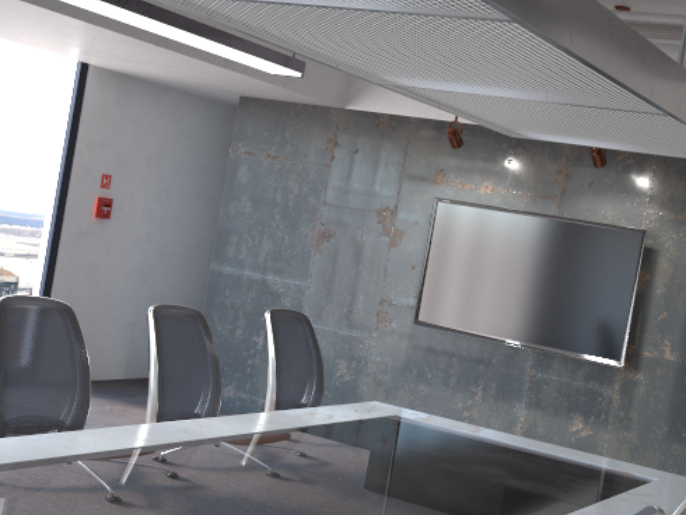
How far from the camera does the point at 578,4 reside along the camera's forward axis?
146 inches

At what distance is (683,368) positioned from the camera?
27.2 ft

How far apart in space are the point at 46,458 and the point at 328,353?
18.4 ft

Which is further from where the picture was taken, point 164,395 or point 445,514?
point 164,395

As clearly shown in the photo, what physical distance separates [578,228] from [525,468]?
3.50 metres

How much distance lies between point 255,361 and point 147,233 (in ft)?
5.51

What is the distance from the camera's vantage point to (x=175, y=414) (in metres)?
5.57

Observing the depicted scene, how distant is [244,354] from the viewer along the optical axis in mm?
10033

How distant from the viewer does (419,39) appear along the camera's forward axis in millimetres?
4140

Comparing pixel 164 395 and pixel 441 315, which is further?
pixel 441 315

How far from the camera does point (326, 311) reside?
968 centimetres

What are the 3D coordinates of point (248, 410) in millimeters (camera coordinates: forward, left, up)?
(9983, 751, -1225)

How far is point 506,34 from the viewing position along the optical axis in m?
3.73

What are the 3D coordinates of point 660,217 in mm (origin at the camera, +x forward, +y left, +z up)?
(8422, -2176, 274)

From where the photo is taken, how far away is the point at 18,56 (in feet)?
30.5

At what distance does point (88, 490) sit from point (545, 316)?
17.6 ft

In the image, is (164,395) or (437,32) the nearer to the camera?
(437,32)

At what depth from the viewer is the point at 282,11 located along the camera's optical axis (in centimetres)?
406

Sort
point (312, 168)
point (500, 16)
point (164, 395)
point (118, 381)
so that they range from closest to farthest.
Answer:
point (500, 16)
point (164, 395)
point (312, 168)
point (118, 381)

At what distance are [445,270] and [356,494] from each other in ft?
15.9

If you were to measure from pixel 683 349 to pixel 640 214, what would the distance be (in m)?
0.97

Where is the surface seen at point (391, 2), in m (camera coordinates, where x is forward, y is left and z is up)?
(3.54, -0.14, 0.73)

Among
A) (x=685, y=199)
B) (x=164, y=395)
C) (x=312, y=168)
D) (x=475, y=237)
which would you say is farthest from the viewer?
(x=312, y=168)
